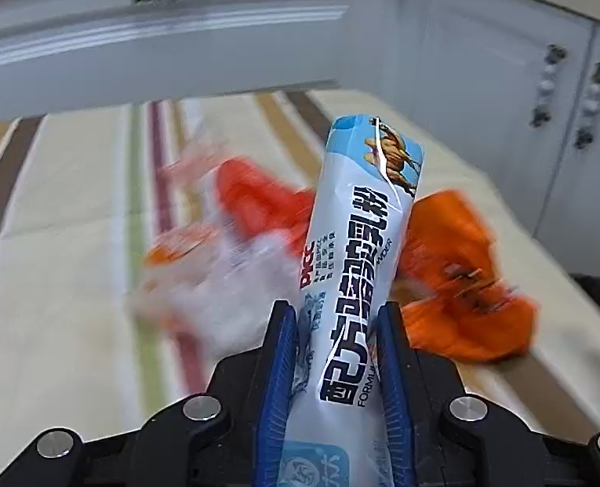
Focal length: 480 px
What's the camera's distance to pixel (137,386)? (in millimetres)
207 mm
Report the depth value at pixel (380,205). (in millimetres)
129 mm
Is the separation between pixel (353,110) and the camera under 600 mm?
yep
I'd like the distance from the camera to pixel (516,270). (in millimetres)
275 mm
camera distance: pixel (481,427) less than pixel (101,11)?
yep
